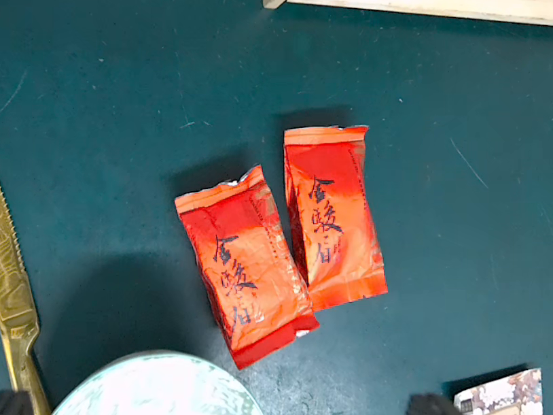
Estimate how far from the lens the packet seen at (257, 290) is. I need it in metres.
0.253 m
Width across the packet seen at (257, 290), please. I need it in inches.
1.9 in
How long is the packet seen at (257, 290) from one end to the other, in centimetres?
9.4 cm
